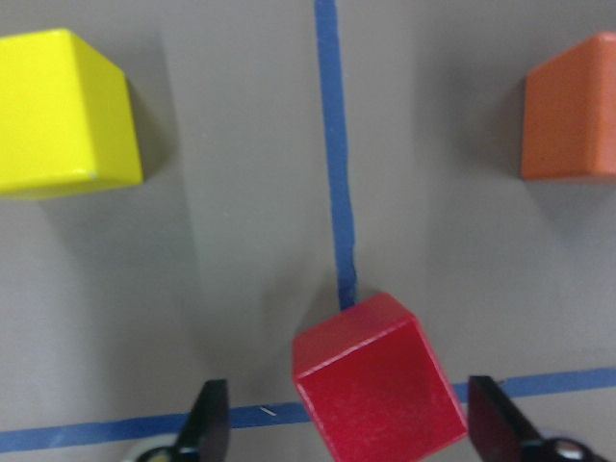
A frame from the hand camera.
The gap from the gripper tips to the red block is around two centimetres.
